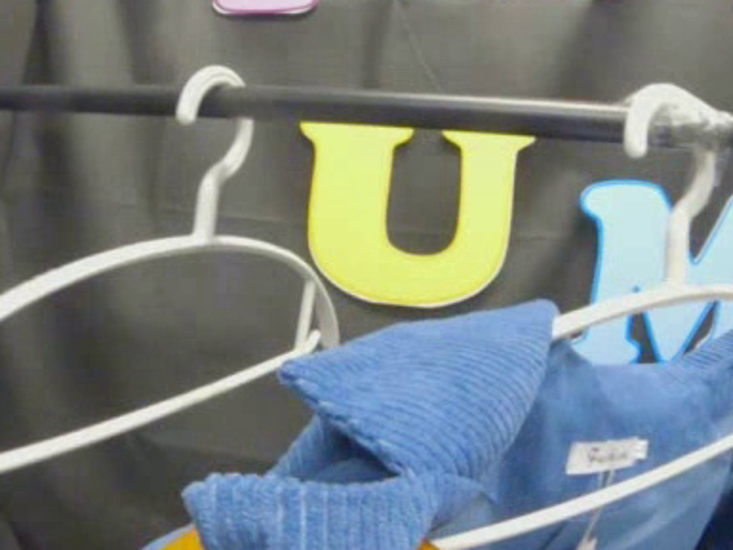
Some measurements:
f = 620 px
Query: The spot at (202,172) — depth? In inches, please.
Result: 34.4 in.
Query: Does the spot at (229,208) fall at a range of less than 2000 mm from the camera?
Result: Yes.
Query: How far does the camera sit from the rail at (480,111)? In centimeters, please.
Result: 26.2 cm.
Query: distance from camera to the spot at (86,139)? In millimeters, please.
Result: 889 mm.
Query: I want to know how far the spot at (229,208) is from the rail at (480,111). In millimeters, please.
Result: 670 mm.
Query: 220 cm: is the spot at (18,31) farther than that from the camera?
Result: No.
